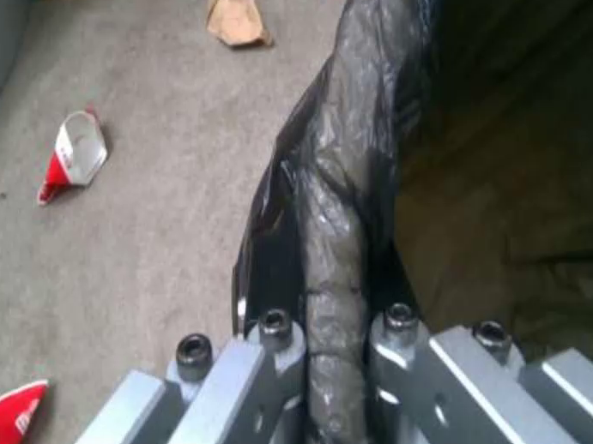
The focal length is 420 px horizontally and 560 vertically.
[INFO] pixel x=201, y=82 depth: 85 cm
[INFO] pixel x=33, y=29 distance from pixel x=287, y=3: 63 cm
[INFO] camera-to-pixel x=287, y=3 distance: 98 cm
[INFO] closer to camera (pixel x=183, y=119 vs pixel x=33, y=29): Pixel x=183, y=119
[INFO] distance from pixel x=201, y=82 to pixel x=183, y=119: 9 cm
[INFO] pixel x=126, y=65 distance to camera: 90 cm
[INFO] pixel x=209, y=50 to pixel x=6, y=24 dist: 46 cm
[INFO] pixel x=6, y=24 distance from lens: 89 cm
